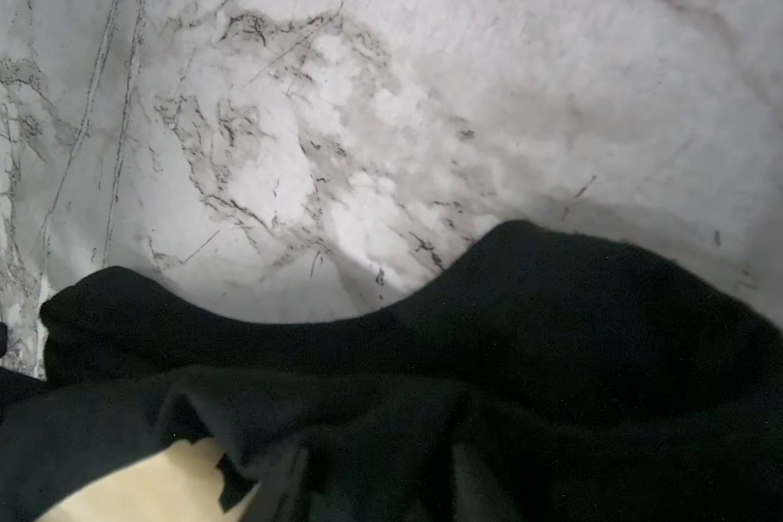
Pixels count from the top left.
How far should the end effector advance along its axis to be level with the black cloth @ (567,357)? Approx. 13 millimetres
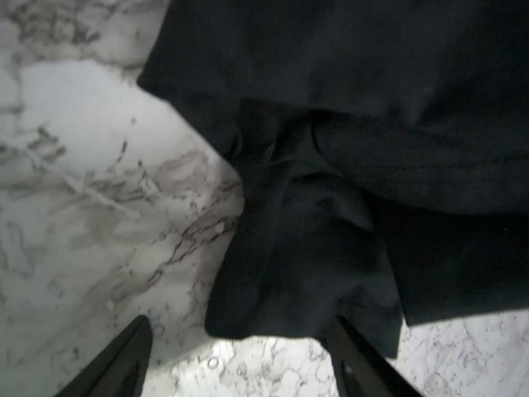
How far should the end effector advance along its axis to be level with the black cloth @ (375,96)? Approx. 28 millimetres
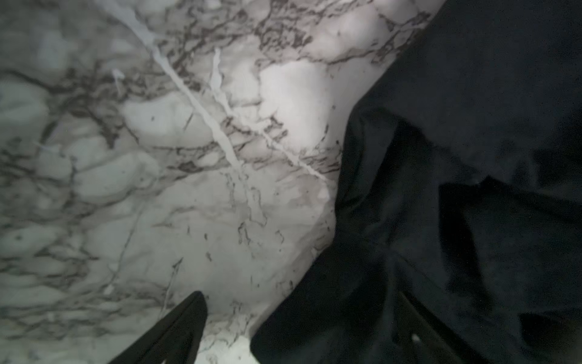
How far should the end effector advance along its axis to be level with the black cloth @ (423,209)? Approx. 28 millimetres
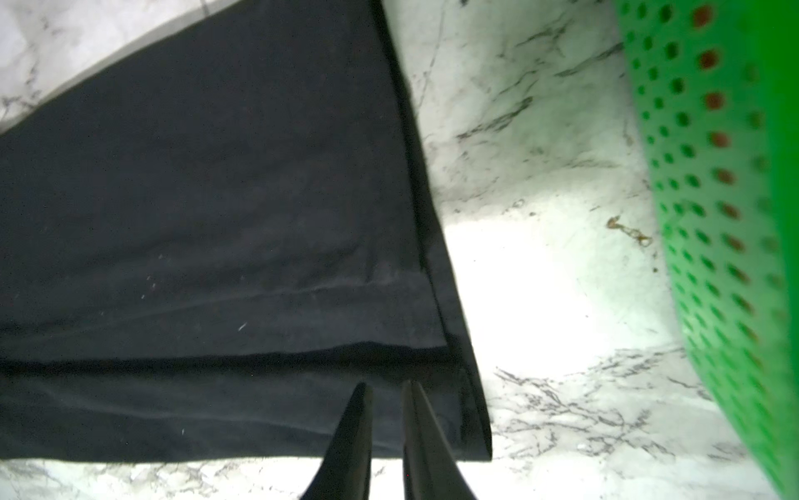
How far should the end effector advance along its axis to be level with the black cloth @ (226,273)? Approx. 70 millimetres
